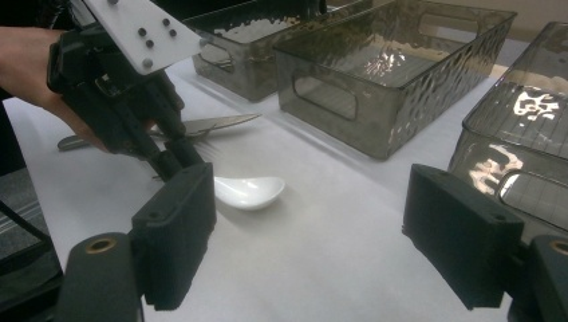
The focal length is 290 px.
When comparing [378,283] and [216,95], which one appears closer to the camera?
[378,283]

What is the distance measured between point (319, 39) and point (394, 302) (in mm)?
296

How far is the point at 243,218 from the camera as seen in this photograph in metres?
0.237

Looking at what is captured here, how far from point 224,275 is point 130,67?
15.6 centimetres

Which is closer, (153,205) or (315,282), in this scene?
(153,205)

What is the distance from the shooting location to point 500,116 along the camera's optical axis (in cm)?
30.9

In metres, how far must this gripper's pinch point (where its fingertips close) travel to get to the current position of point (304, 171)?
0.162

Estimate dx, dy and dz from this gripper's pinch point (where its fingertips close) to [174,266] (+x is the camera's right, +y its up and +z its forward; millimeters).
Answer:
(-34, -18, -44)

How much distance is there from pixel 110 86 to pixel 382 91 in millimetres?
203

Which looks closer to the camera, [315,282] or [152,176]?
[315,282]

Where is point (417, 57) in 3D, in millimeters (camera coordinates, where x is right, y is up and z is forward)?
(206, 160, 447)

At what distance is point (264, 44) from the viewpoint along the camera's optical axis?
0.337 metres

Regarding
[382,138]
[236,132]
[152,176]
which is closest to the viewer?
[382,138]

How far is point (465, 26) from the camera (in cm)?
38.8

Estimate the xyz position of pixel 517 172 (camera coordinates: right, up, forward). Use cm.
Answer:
(14.1, -0.7, 17.4)

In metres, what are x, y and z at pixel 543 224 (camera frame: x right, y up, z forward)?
(0.161, -0.039, 0.179)

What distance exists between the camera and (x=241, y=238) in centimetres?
22.2

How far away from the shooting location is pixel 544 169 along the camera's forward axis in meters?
0.163

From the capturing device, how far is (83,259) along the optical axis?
5.9 cm

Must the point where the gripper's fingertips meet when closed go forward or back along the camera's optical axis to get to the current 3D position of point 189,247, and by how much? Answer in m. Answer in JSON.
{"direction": "back", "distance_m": 0.035}

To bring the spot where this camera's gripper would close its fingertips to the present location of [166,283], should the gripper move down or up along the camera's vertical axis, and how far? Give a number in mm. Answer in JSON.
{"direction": "down", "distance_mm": 23}

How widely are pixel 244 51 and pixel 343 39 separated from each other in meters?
0.142

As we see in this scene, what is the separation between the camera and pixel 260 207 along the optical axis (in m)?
0.235

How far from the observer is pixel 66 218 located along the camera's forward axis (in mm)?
250

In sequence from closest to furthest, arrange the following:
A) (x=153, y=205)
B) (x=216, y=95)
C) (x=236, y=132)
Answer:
1. (x=153, y=205)
2. (x=236, y=132)
3. (x=216, y=95)

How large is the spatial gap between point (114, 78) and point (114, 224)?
120 mm

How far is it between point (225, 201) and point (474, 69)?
31.6cm
